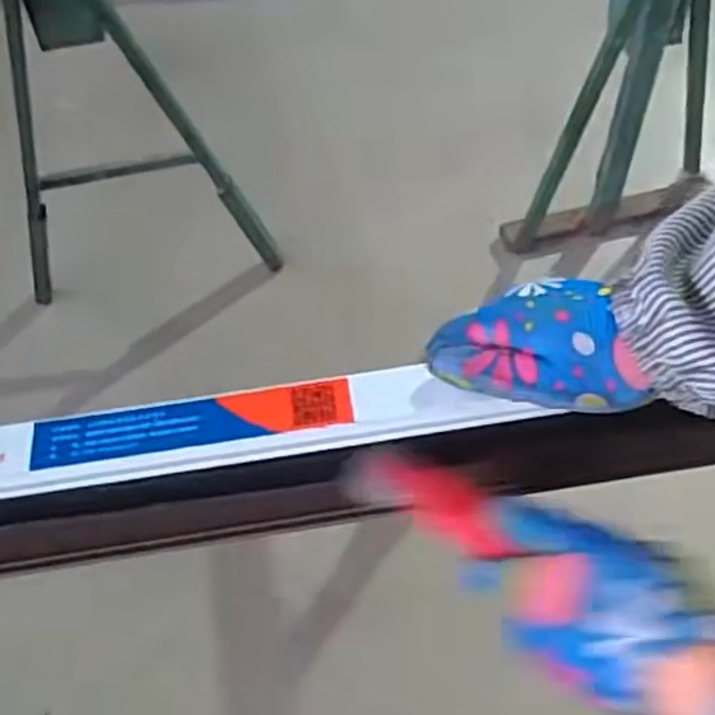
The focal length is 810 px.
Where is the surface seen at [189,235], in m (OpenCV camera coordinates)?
(-0.362, -0.264, 1.751)

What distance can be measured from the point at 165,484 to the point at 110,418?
0.043m

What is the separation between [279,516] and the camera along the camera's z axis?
43.5 centimetres

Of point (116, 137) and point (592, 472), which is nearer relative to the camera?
point (592, 472)

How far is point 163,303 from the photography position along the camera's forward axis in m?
1.856

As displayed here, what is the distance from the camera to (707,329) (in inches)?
13.42

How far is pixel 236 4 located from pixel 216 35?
0.387 ft

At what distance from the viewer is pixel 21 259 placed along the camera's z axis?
161.9 cm

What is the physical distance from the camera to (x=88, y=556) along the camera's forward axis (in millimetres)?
429

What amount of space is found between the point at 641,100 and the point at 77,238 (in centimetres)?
116.7

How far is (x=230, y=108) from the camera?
2.814m

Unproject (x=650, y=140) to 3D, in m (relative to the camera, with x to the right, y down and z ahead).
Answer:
(0.656, -0.485, 1.794)

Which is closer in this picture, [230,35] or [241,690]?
[241,690]

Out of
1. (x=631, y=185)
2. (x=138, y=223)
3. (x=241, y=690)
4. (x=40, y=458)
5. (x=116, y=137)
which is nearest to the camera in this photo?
(x=40, y=458)

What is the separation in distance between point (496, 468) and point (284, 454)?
0.368ft

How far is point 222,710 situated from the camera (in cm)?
121.2

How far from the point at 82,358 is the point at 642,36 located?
4.361ft

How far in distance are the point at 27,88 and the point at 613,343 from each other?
4.207 ft

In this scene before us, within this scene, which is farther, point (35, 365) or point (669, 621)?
point (35, 365)

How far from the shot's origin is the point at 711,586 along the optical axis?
4.264 feet

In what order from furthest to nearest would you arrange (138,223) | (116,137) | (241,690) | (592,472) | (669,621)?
(138,223) → (116,137) → (241,690) → (592,472) → (669,621)

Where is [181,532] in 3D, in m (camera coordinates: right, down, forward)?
(-0.093, 0.093, 0.433)

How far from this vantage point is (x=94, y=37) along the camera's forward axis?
4.377 feet
